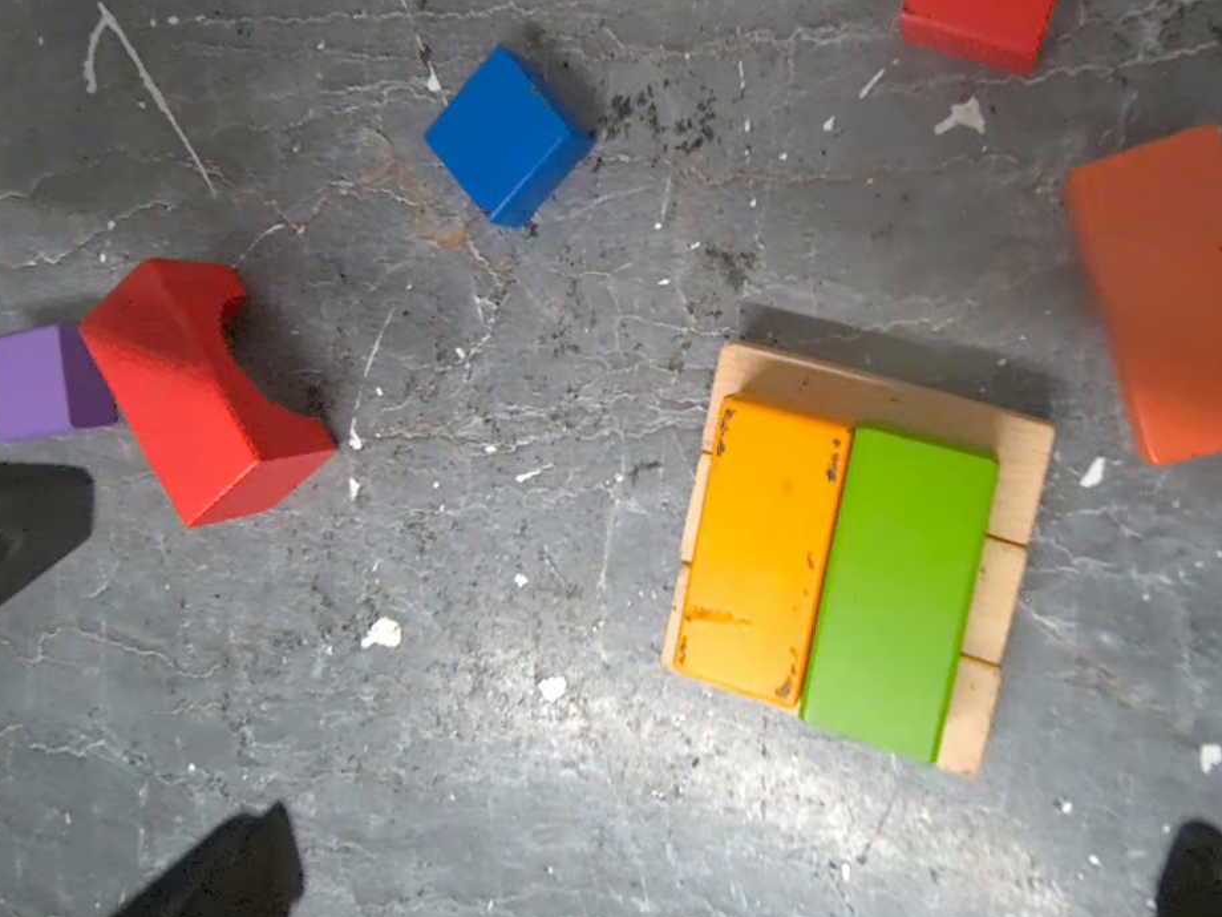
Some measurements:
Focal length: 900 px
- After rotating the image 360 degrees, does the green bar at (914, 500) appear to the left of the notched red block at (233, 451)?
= no
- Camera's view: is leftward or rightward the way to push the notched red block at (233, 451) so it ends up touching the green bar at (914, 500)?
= rightward
